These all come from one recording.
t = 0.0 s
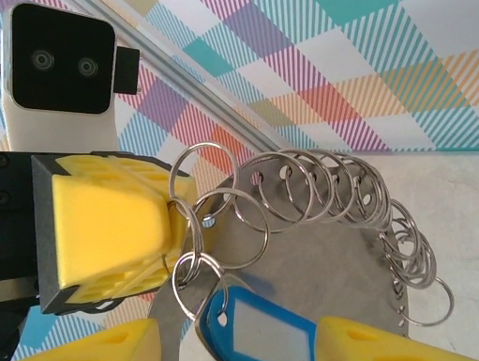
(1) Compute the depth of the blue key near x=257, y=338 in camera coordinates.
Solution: Roughly 9.4cm.
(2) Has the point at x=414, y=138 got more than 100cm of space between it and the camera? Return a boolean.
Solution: false
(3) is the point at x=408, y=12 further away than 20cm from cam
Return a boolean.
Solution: true
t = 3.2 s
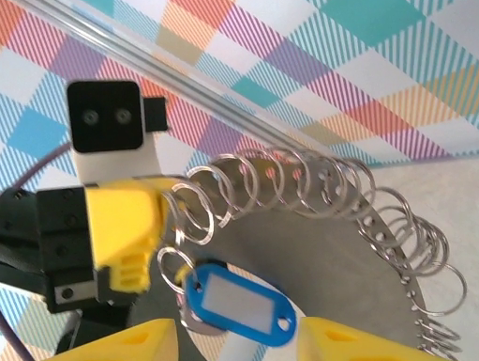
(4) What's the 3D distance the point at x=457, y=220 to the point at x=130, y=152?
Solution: It's about 52.0cm.
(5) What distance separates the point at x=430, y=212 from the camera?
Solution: The point at x=430, y=212 sits about 60.4cm away.
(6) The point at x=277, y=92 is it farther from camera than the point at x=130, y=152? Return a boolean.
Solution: true
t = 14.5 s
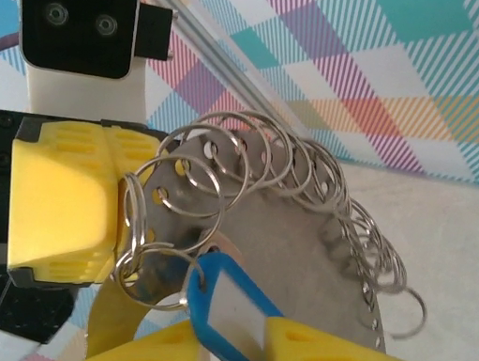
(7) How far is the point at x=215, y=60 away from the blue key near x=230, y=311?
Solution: Just about 76.3cm.
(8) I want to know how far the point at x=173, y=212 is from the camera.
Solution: Approximately 9.0cm.
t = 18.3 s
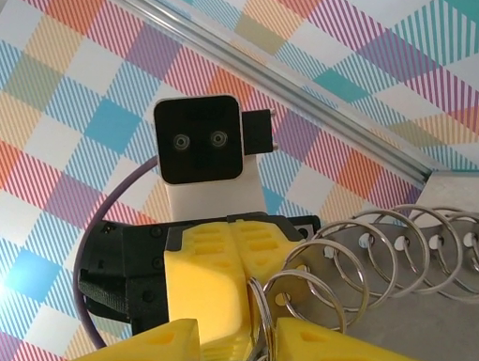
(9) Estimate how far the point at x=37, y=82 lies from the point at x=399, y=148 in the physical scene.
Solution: That's roughly 77.5cm.
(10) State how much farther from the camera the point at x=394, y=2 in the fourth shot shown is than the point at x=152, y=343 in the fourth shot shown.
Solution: Close to 34.6cm.
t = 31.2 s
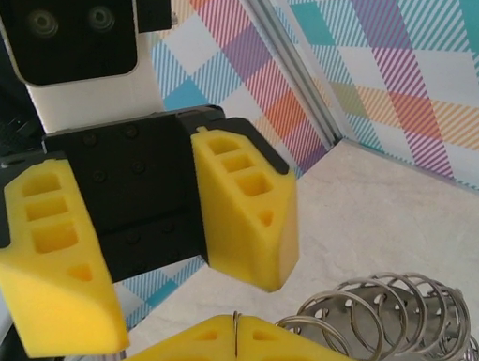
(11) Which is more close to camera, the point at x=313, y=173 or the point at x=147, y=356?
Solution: Going with the point at x=147, y=356.
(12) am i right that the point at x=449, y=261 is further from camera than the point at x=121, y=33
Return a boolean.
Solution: true
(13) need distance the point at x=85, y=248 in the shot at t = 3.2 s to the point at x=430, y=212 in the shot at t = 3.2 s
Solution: roughly 56.8cm
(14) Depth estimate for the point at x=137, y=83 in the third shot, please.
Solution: Somewhere near 16.5cm.
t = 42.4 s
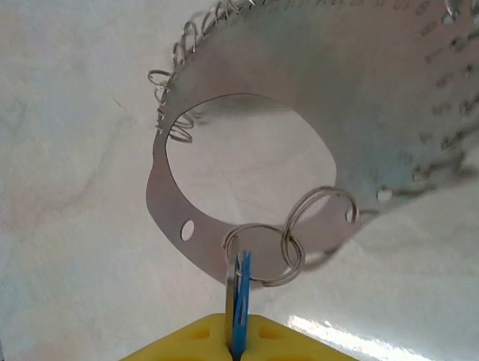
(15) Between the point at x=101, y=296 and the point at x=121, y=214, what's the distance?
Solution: Somewhere around 10.5cm.
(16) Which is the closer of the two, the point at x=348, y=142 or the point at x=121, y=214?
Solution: The point at x=348, y=142, it seems.
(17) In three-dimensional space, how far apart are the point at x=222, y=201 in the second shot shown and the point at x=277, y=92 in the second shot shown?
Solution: Around 59.5cm.
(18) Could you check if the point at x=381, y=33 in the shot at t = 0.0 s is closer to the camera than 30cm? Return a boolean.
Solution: false
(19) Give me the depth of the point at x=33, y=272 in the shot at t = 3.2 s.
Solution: It's about 25.4cm away.
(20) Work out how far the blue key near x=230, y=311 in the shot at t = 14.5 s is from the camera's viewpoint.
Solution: The blue key near x=230, y=311 in the shot at t = 14.5 s sits about 8.4cm away.
